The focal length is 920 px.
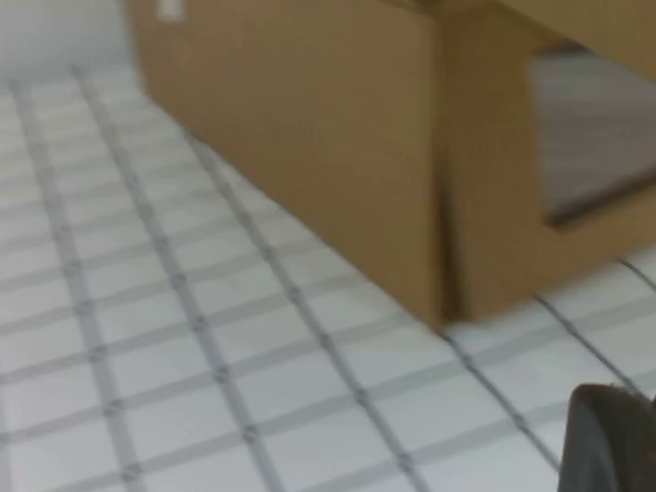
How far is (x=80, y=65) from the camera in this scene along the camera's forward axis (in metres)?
0.68

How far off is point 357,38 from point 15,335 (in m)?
0.19

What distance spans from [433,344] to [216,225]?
145mm

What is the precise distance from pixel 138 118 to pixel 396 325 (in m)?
0.28

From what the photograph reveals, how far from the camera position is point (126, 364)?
1.191ft

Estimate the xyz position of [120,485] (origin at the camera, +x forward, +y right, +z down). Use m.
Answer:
(0.307, -0.070, 0.081)

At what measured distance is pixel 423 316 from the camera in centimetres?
35.5

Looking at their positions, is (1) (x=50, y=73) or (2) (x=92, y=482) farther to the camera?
(1) (x=50, y=73)

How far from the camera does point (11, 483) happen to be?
315mm

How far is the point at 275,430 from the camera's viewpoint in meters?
0.32

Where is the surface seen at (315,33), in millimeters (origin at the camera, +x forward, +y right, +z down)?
(351, -5, -81)

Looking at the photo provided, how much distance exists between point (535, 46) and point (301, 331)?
0.14 metres

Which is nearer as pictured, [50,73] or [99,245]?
[99,245]

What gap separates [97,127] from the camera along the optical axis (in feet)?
1.88

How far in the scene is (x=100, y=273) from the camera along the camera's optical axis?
0.42m

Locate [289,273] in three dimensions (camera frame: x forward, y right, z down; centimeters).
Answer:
(40.3, -1.7, 1.2)

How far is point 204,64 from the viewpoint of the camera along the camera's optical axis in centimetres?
47.4

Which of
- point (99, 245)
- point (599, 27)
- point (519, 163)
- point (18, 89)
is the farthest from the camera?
point (18, 89)

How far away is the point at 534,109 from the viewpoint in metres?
0.32

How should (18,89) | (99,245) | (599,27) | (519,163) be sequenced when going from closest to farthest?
(599,27) < (519,163) < (99,245) < (18,89)

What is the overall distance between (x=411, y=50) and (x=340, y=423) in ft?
0.42

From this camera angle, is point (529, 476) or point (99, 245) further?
point (99, 245)

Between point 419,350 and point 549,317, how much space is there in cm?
5.2
